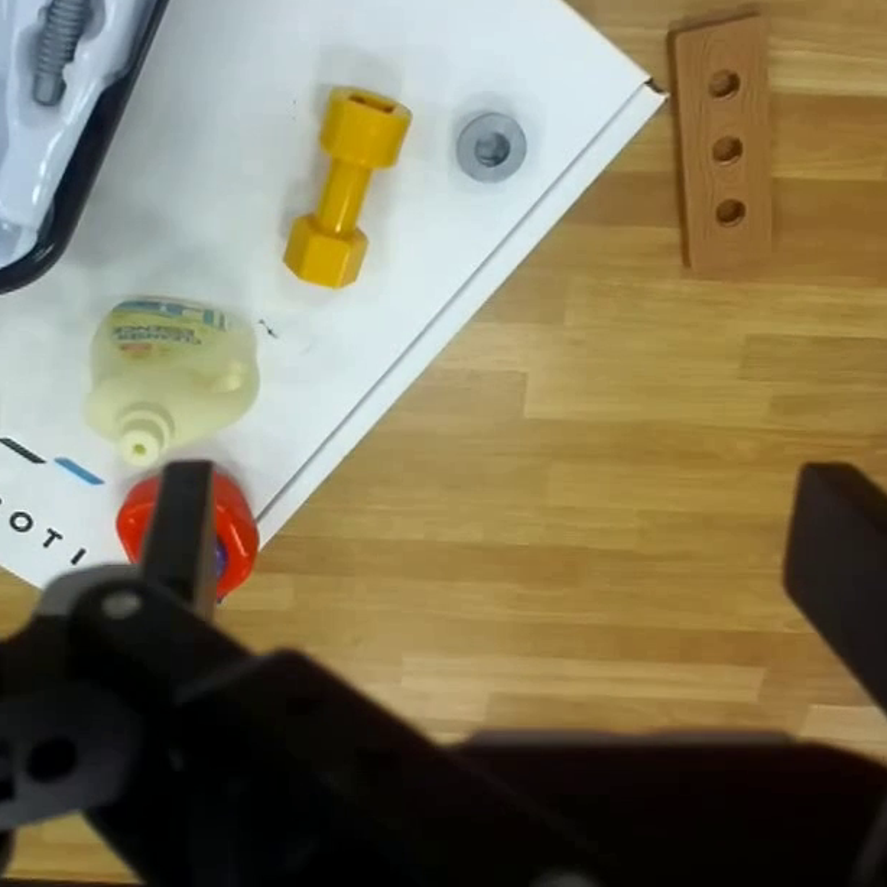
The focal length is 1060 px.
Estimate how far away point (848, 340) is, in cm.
53.5
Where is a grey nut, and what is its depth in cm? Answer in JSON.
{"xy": [491, 145], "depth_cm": 38.0}
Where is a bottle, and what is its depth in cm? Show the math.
Pixel: (171, 347)
Edges: (93, 376), (256, 394)
Size in pixels = sqrt((256 - 93)^2 + (394 - 376)^2) = 164 px
Actual size ≈ 5.7 cm
Distance from the camera = focal length * actual size / size in pixels = 1060 * 5.7 / 164 = 36.8 cm
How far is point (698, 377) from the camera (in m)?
0.546
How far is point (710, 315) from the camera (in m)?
0.530
